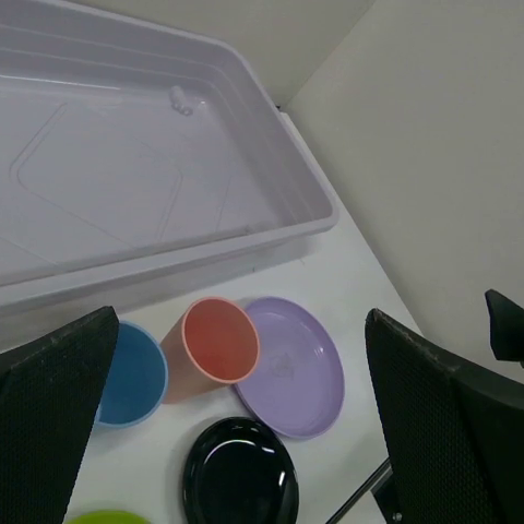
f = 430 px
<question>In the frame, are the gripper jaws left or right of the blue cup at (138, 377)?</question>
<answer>right</answer>
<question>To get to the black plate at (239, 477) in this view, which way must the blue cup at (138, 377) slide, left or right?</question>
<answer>right</answer>
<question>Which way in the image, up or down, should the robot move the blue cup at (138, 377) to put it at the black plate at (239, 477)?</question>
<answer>down</answer>
